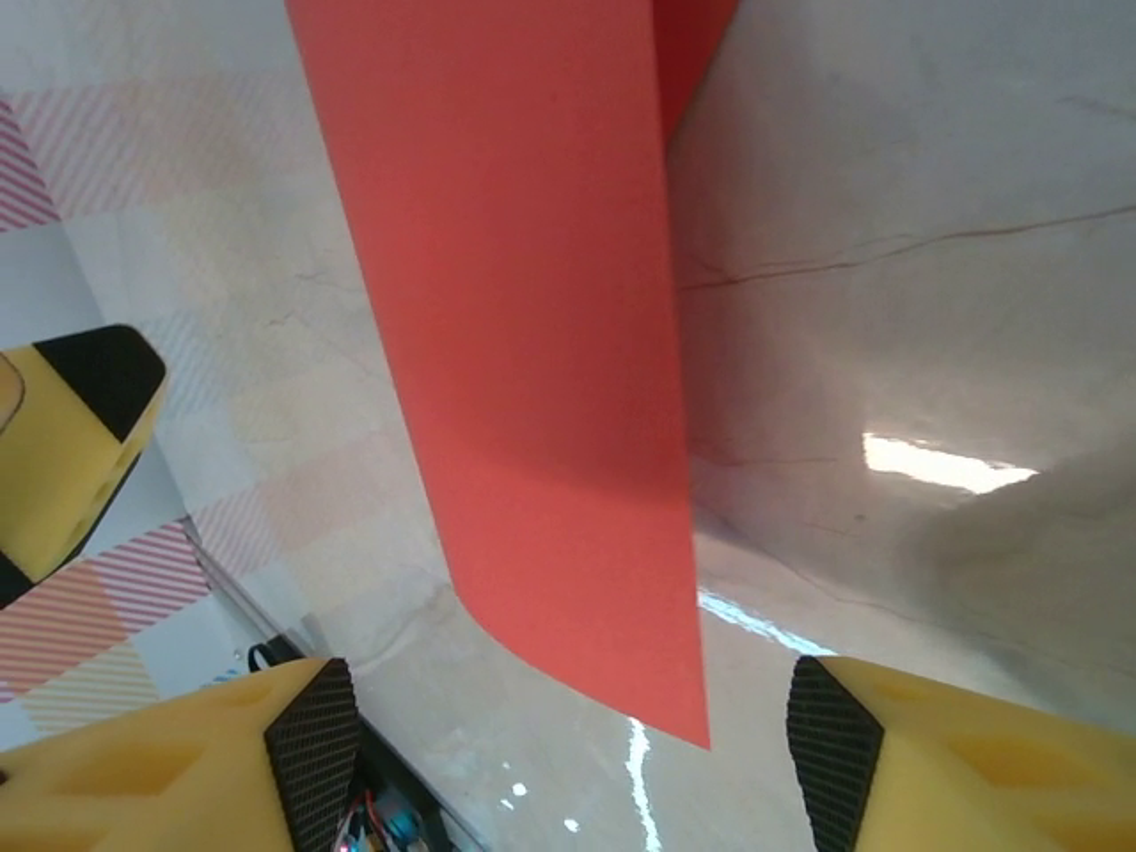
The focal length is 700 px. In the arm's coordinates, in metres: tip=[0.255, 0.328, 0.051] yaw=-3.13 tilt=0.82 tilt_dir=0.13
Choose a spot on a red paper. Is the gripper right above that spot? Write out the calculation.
Red paper: pixel (490, 125)
Going straight down, the gripper lands at: (745, 549)
Offset right in the picture ≈ -0.048 m
Offset up in the picture ≈ 0.063 m
Picture right, in the arm's axes = (cos(yaw), sin(yaw)) = (cos(-3.13), sin(-3.13)) = (-1.000, -0.012)
Picture up, in the arm's axes = (-sin(yaw), cos(yaw)) = (0.012, -1.000)
Move = offset right · picture right + offset up · picture up = -0.048 · (-1.000, -0.012) + 0.063 · (0.012, -1.000) = (0.049, -0.062) m
New position = tip + move = (0.255, 0.328) + (0.049, -0.062) = (0.304, 0.266) m
Distance to move = √(0.049² + (-0.062)²) = 0.079 m
Lined up (within 0.02 m)? 0.079 ≥ 0.02, so no
